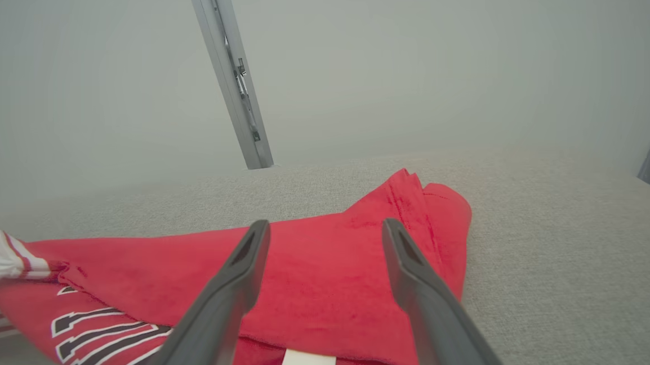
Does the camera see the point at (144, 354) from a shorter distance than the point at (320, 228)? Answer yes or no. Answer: yes
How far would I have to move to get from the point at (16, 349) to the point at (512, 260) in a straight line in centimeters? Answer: Taking depth into account, the point at (16, 349) and the point at (512, 260) are 38 cm apart.
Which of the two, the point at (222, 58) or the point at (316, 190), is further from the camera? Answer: Of the point at (222, 58) and the point at (316, 190), the more remote from the camera is the point at (222, 58).
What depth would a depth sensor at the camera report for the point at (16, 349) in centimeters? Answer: The range from the camera to the point at (16, 349) is 19 cm.
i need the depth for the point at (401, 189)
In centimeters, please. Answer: The camera sees the point at (401, 189) at a depth of 23 cm.
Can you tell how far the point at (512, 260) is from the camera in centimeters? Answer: The point at (512, 260) appears at a camera distance of 21 cm.
